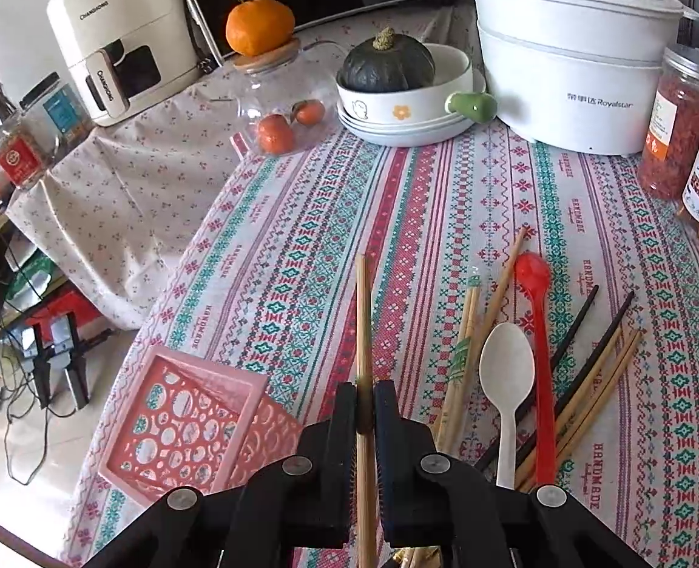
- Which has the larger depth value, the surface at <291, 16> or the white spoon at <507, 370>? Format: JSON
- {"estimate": "surface at <291, 16>"}
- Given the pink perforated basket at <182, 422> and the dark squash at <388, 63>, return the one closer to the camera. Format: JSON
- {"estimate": "pink perforated basket"}
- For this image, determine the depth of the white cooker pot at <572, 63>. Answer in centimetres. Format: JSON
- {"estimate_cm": 23.3}
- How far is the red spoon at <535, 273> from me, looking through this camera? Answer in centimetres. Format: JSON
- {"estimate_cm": 24.9}
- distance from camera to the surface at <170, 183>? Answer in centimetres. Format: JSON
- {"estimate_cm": 60.3}
